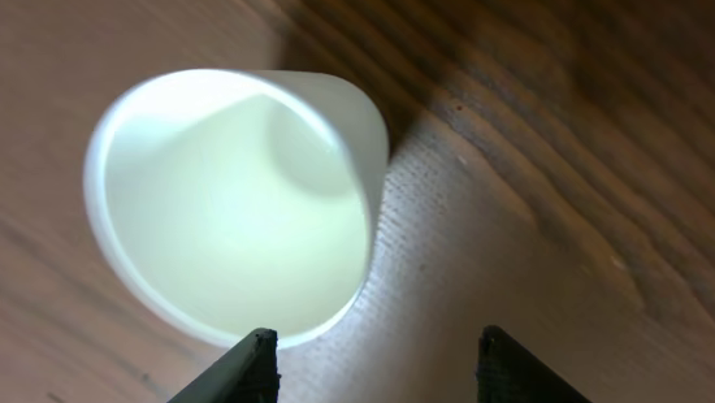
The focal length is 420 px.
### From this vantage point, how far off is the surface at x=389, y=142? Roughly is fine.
About 178 millimetres

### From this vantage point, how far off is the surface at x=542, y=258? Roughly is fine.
About 183 millimetres

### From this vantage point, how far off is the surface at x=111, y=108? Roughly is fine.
About 202 millimetres

